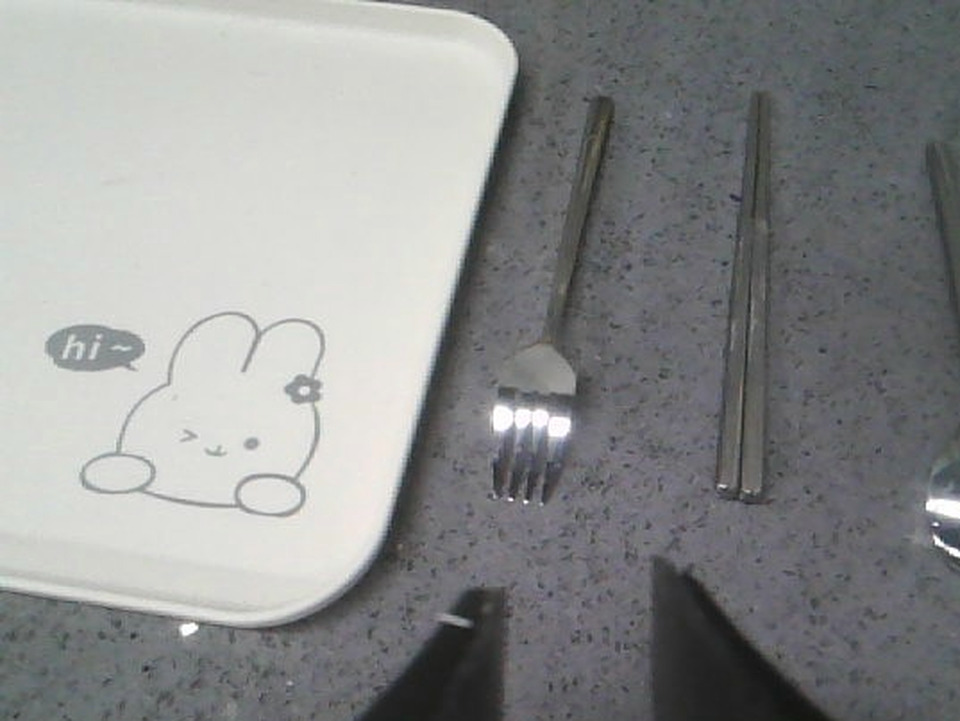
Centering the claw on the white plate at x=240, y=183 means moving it 127mm left and 33mm up.
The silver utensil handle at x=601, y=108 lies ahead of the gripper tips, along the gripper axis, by 278mm.
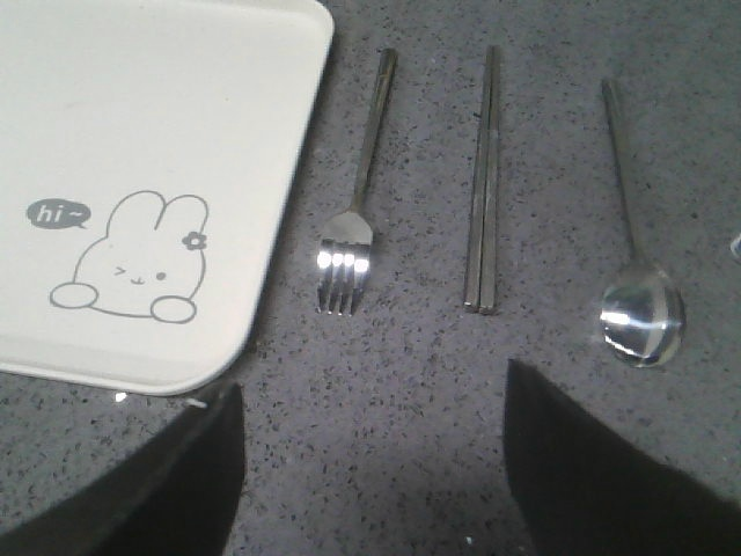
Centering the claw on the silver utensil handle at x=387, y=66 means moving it 7mm right and 62mm up.
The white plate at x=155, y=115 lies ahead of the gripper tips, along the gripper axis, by 236mm.
